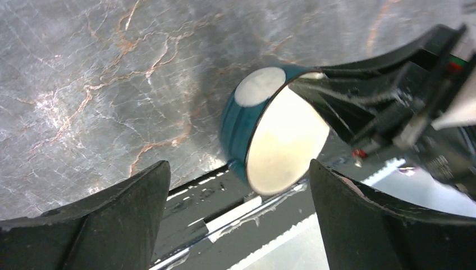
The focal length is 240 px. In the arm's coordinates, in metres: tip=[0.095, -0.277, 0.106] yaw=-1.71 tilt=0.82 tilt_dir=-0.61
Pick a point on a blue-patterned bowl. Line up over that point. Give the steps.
Blue-patterned bowl: at (273, 127)
Spot straight below the gripper: (194, 139)
Error right in the picture ~ 0.068 m
Error up in the picture ~ 0.012 m
Picture right, in the arm's axes = (cos(yaw), sin(yaw)) = (cos(-1.71), sin(-1.71)) = (-0.139, -0.990)
Picture up, in the arm's axes = (-sin(yaw), cos(yaw)) = (0.990, -0.139)
Move = error right * picture right + error up * picture up = 0.068 * (-0.139, -0.990) + 0.012 * (0.990, -0.139) = (0.002, -0.069) m
New position = tip + move = (0.095, -0.277) + (0.002, -0.069) = (0.097, -0.346) m
Distance to move = sqrt(0.002**2 + (-0.069)**2) = 0.069 m
Lined up before moving (within 0.02 m)? 0.069 >= 0.02, so no
